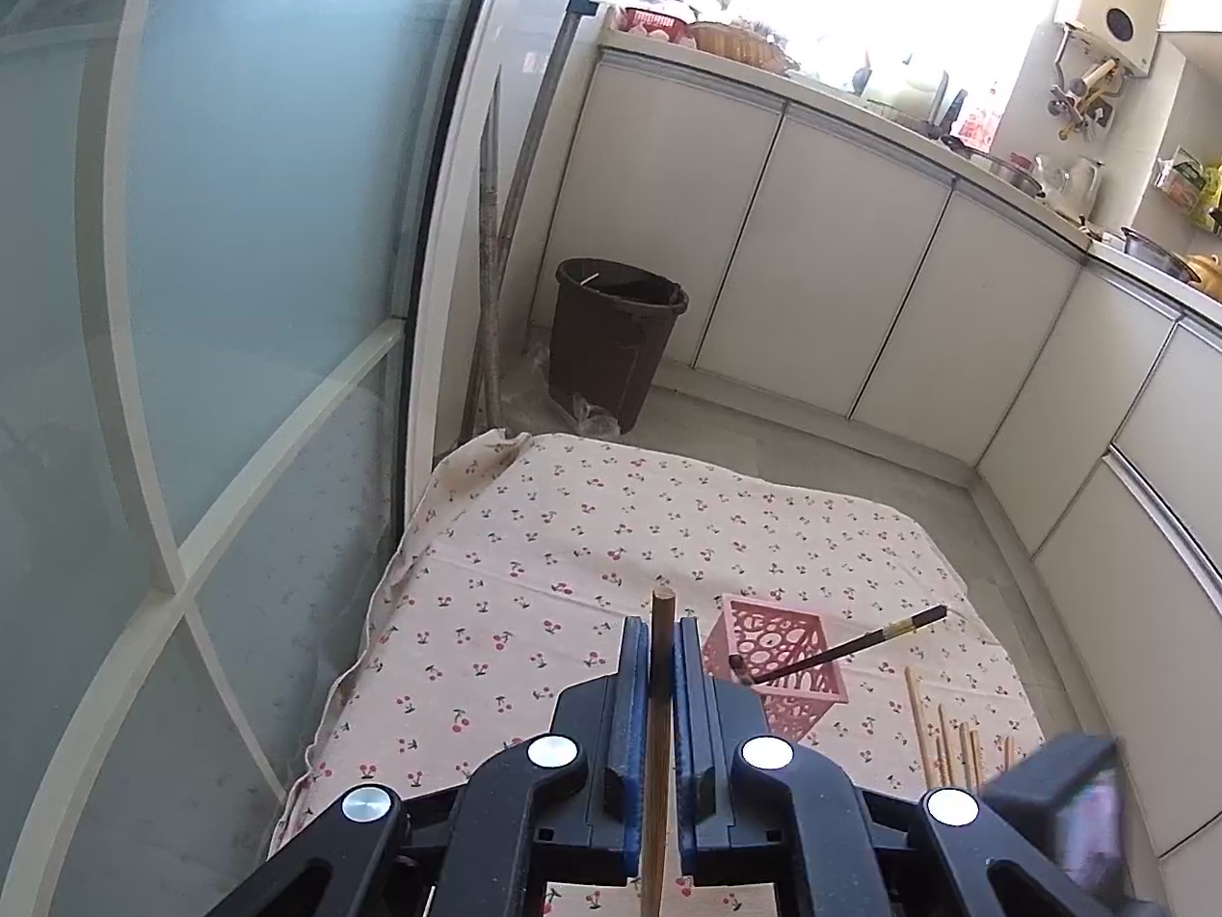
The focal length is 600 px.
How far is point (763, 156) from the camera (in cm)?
106.8
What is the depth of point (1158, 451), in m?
0.81
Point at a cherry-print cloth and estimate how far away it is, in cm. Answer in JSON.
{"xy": [521, 563], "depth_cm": 48.7}
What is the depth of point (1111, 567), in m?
0.88
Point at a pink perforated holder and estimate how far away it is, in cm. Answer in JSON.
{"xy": [773, 633], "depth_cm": 39.8}
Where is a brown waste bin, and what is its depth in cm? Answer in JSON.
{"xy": [613, 324], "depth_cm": 101.7}
